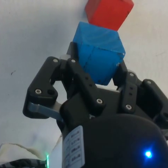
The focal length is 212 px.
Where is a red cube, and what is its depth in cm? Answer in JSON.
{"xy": [109, 12], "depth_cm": 30.1}
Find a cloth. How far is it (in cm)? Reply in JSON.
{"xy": [14, 153], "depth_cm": 64.7}
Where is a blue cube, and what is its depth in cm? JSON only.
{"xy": [100, 52], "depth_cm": 21.4}
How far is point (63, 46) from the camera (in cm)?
39.8
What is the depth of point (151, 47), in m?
0.41
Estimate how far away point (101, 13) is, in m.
0.30
